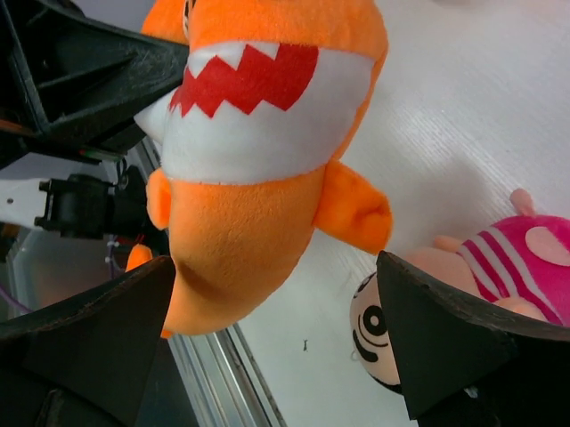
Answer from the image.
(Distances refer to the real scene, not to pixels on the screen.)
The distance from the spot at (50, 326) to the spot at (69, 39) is 0.158 m.
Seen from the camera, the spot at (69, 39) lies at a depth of 0.173 m.
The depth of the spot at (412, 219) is 0.325 m.
